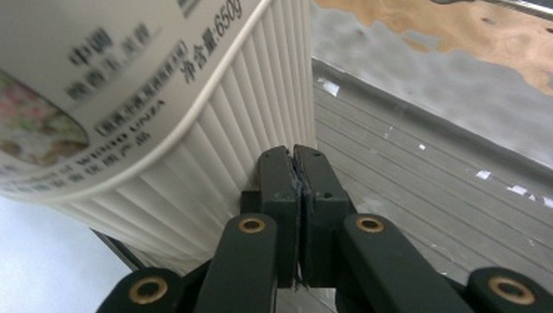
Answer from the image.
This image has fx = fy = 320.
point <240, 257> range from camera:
2.4 inches
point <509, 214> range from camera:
6.2 inches
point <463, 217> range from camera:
6.3 inches
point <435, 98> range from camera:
7.1 inches
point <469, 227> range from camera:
6.2 inches
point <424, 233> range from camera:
6.2 inches
